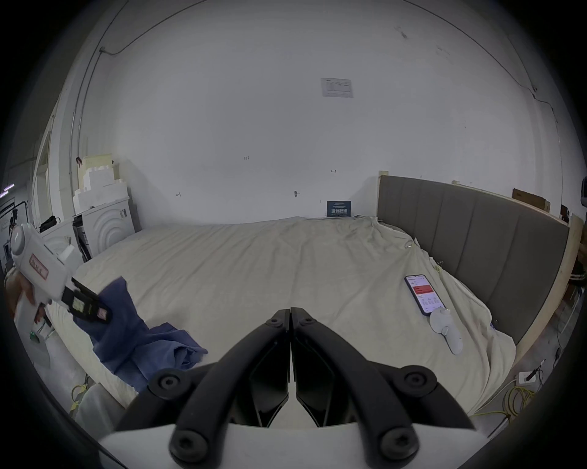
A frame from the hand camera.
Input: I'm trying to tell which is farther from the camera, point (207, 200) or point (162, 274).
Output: point (207, 200)
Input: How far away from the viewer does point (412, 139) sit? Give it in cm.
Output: 100.4
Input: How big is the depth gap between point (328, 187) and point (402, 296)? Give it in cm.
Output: 77.8
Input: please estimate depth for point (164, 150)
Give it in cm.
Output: 109.0
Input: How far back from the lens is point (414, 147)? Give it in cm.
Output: 102.8
